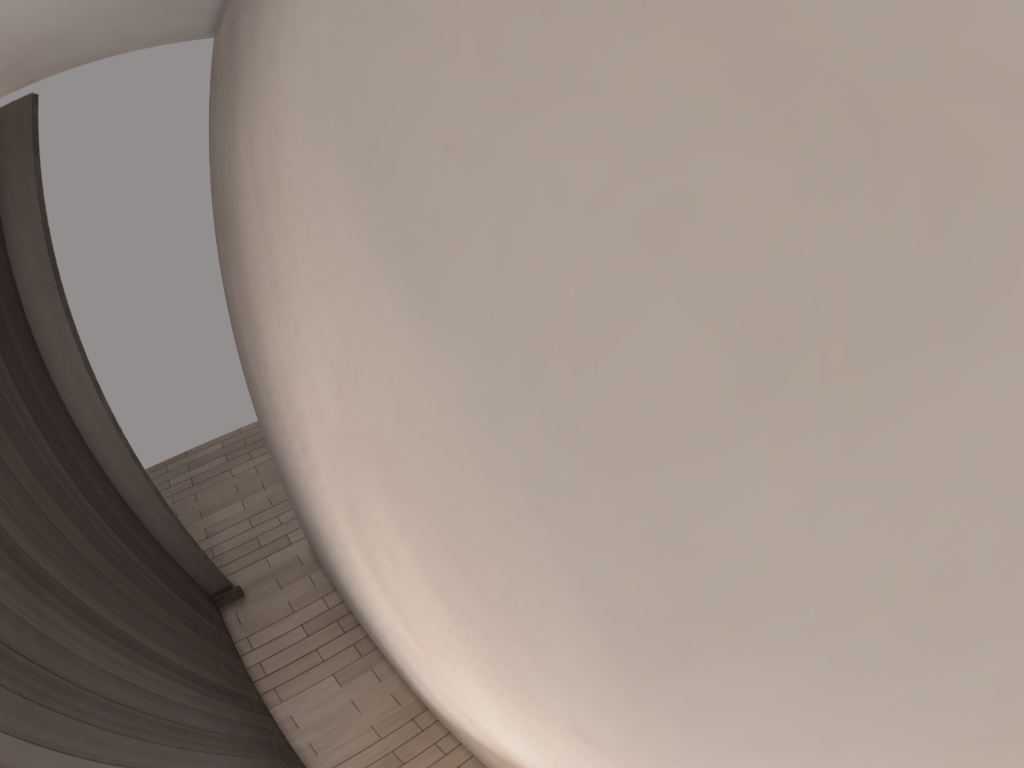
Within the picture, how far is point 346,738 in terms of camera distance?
1.136 m

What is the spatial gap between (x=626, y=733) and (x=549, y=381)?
0.203 m

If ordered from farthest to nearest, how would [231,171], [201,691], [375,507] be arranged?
[201,691]
[231,171]
[375,507]

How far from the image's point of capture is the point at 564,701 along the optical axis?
0.181m

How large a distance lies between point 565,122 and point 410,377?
0.119 m

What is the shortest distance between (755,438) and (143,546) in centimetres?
178.8

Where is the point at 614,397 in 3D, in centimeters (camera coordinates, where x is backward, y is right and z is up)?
(-9.0, 2.4, -0.3)

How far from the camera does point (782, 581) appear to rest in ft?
0.224

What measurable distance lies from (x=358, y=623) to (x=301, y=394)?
6.090ft

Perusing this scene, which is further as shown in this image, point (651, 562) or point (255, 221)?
point (255, 221)

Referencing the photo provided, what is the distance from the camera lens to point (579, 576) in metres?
0.124

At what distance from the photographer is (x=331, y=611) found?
1655 millimetres

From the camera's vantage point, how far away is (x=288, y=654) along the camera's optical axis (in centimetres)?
139.5

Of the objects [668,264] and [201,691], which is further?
[201,691]

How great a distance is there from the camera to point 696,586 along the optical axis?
8.8 cm

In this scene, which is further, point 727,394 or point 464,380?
point 464,380

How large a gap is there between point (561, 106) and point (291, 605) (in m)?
2.311

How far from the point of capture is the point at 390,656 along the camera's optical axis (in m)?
1.154

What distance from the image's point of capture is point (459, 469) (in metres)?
0.158

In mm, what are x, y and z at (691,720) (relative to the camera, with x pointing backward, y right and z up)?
(-105, 74, -138)

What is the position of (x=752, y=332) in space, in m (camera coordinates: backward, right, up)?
(-0.061, 0.044, 0.009)

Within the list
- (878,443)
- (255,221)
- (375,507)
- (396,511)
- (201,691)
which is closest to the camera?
(878,443)

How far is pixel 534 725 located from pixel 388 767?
5.636 feet
